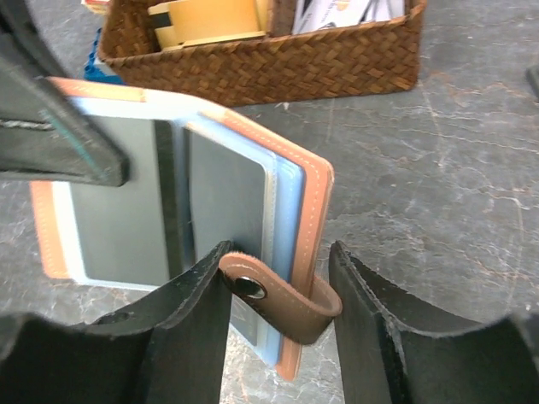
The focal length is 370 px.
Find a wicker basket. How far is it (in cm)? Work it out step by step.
Location: (355, 60)
Edges: (98, 53), (418, 53)
Size in pixels = 418 - 98 = 320 px
Physical size ≈ 25.6 cm
Depth = focal length * physical size / size in pixels = 370 * 25.6 / 320 = 29.6 cm
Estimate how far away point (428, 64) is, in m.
0.31
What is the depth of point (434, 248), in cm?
26.7
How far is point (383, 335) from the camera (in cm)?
6.5
